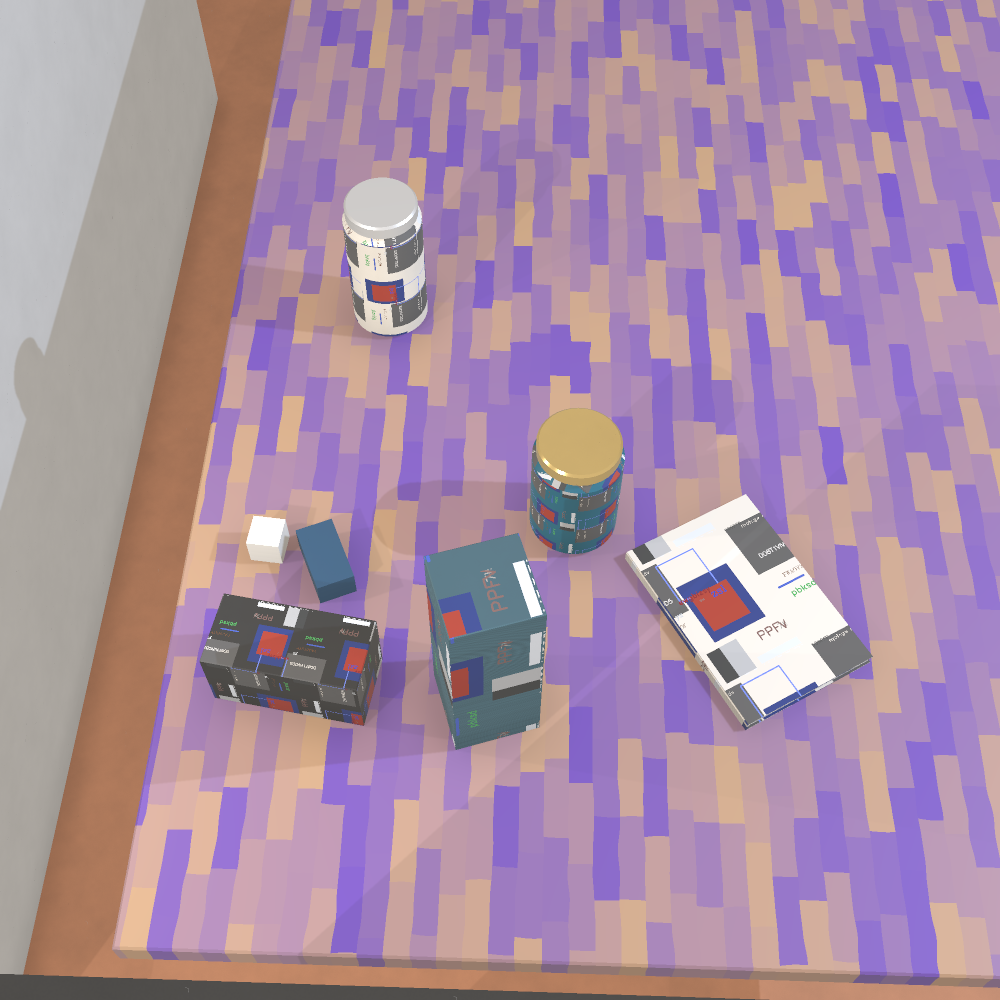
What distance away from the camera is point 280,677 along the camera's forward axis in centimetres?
104.1

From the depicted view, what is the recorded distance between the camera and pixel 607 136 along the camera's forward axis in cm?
148.2

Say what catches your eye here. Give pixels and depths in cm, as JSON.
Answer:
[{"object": "cube", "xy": [267, 539], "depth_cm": 115.6}, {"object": "jar", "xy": [576, 480], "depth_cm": 108.3}]

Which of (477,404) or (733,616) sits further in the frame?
(477,404)

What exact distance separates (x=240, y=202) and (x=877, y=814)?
5.335 feet

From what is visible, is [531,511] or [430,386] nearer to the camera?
[531,511]

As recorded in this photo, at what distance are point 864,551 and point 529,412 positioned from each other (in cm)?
33.8

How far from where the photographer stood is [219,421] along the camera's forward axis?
1.262 metres

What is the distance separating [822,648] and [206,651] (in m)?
0.514

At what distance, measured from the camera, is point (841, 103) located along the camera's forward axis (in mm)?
1514

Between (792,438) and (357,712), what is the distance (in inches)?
19.44

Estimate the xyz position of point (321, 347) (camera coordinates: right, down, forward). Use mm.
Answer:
(-178, -152, 1313)

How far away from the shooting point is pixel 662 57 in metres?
1.557

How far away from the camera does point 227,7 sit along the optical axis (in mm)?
2564

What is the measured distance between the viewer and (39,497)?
5.172 feet

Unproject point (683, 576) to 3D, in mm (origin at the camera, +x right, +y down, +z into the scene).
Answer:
(162, 67, 1158)

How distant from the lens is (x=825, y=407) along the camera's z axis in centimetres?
127.4

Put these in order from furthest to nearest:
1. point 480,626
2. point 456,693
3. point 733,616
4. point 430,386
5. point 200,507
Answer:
point 430,386
point 200,507
point 733,616
point 456,693
point 480,626
